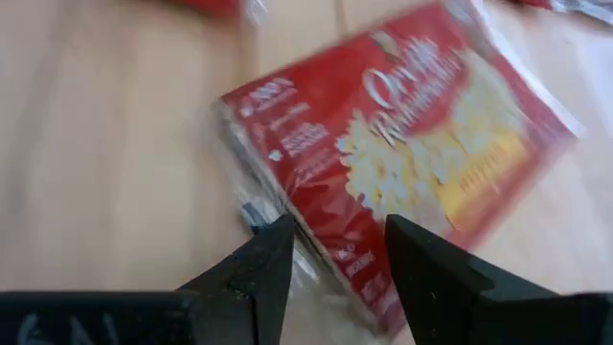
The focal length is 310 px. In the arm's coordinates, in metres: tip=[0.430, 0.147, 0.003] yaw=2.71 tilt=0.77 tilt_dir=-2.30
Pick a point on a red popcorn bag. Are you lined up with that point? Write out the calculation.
Red popcorn bag: at (402, 152)
Spot straight below the gripper: (337, 226)
Offset right in the image ≈ 0.025 m
Offset up in the image ≈ 0.029 m
Image right, in the arm's axes = (cos(yaw), sin(yaw)) = (cos(2.71), sin(2.71)) = (-0.908, 0.418)
Image up, in the arm's axes = (-sin(yaw), cos(yaw)) = (-0.418, -0.908)
Move = offset right * image right + offset up * image up = 0.025 * (-0.908, 0.418) + 0.029 * (-0.418, -0.908) = (-0.035, -0.016) m
Goal = tip + move = (0.430, 0.147) + (-0.035, -0.016) = (0.395, 0.131) m
Distance to move = sqrt((-0.035)^2 + (-0.016)^2) = 0.038 m
Lined up (within 0.02 m)? 0.038 >= 0.02, so no
